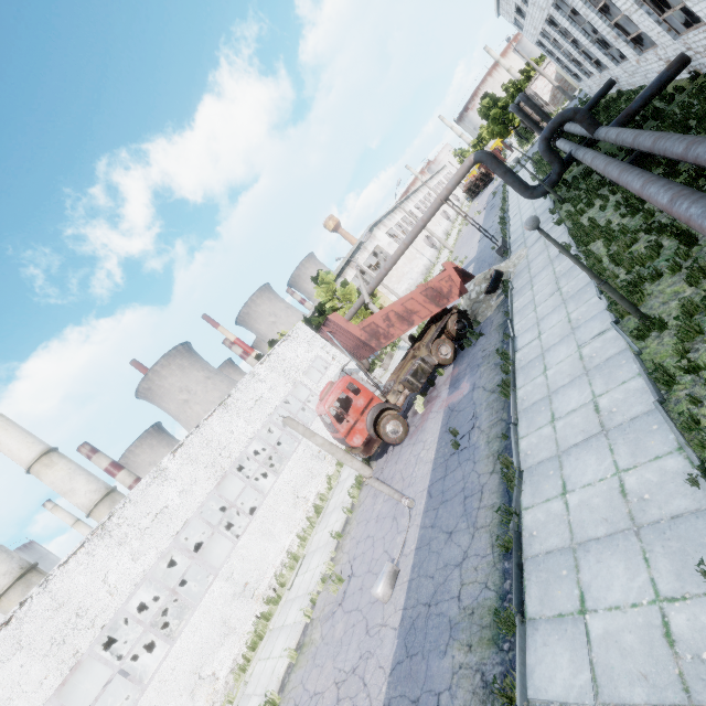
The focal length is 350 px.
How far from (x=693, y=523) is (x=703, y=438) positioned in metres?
1.18

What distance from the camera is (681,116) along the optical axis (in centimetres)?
1241

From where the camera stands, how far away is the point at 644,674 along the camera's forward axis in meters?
4.03

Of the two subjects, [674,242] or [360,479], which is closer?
[674,242]

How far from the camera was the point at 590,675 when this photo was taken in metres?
4.43

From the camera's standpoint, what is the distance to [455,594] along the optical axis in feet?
23.6

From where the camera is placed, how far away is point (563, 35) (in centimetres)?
2372

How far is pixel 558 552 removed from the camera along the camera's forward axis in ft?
19.3

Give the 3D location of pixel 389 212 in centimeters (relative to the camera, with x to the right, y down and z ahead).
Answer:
(547, -2081, 5222)

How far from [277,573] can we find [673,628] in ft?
53.4

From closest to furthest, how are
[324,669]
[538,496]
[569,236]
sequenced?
[538,496] → [324,669] → [569,236]

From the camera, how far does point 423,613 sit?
298 inches

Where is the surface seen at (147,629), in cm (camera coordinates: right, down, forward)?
(-775, 1042, 1330)

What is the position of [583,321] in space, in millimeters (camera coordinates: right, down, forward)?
(6343, -867, 9734)

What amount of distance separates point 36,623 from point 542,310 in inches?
799

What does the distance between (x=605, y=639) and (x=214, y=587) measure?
1537 centimetres

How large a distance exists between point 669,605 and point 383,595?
20.5ft

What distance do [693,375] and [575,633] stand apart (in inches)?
178

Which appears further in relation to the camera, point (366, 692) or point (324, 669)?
point (324, 669)

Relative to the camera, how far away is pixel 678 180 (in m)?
10.4

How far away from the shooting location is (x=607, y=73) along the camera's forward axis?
75.2 feet

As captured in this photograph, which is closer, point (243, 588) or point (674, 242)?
point (674, 242)

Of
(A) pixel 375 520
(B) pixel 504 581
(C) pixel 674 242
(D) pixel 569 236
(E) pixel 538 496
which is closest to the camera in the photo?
(B) pixel 504 581
